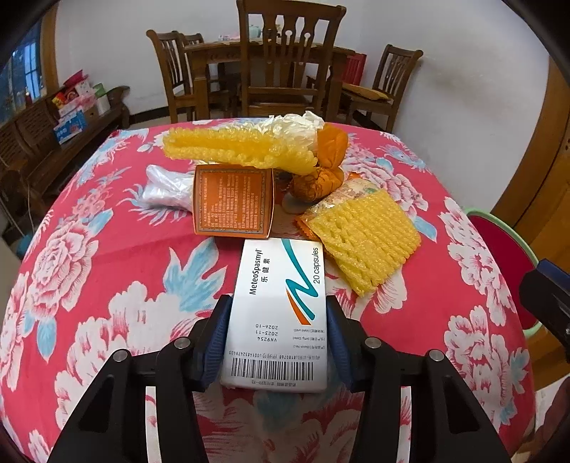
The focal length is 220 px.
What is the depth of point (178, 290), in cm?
13.3
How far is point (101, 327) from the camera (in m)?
0.11
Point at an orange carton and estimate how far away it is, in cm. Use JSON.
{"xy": [233, 199], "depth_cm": 12.8}
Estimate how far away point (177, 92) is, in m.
1.12
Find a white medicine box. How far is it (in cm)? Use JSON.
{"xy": [278, 306], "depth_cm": 11.0}
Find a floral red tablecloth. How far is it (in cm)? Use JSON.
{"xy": [125, 250], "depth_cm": 14.9}
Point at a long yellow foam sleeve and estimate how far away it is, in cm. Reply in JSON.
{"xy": [234, 145], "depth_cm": 10.9}
